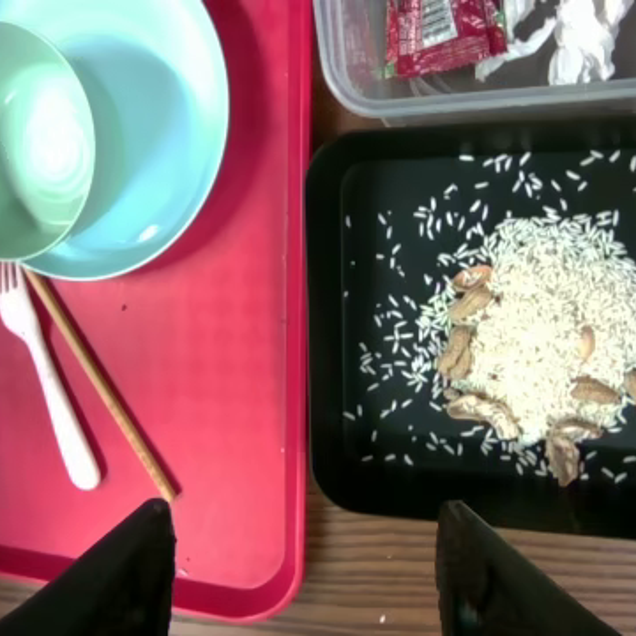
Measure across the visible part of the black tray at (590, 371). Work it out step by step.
True size ≈ 19.4 cm
Endpoints: (590, 122), (590, 534)
Size in pixels = 534 - 122 = 412 px
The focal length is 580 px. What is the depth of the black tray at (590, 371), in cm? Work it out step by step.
Distance = focal length · true size / size in pixels = 580 · 19.4 / 412 = 27.3 cm
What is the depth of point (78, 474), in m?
0.368
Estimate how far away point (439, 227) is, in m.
0.292
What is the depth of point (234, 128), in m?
0.309
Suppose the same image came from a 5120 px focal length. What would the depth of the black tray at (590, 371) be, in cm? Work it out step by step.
Distance = focal length · true size / size in pixels = 5120 · 19.4 / 412 = 241.1 cm
